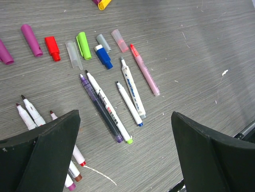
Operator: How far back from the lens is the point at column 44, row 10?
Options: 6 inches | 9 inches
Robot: 9 inches
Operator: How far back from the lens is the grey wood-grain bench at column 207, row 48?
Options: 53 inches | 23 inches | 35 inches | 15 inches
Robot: 15 inches
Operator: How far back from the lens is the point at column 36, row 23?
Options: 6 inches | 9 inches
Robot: 9 inches
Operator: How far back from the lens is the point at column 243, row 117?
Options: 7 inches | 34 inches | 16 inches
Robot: 16 inches
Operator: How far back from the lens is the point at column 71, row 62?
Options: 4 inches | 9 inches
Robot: 9 inches
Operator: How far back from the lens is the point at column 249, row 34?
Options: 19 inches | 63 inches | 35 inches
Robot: 19 inches
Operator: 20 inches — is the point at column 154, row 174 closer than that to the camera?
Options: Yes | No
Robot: Yes
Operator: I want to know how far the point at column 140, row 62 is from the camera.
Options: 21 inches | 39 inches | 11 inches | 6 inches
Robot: 11 inches
